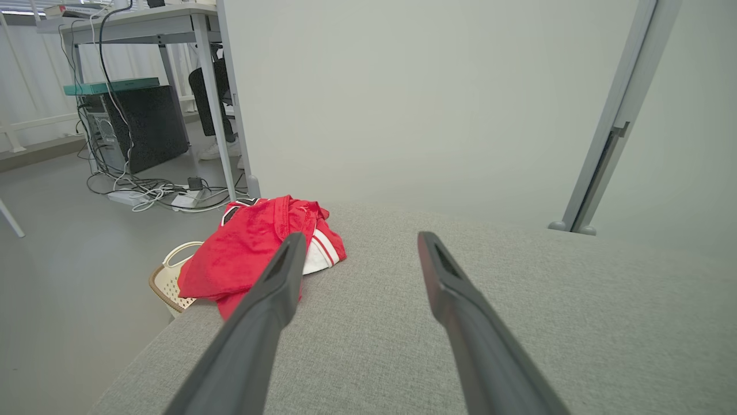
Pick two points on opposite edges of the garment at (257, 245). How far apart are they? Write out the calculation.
Real size ~ 20.2 cm
Edges: (179, 285), (328, 211)
Size in the image = sqrt((328 - 179)**2 + (285 - 211)**2) = 166 px
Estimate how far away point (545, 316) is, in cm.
27.5
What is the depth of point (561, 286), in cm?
31.4
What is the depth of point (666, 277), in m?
0.332
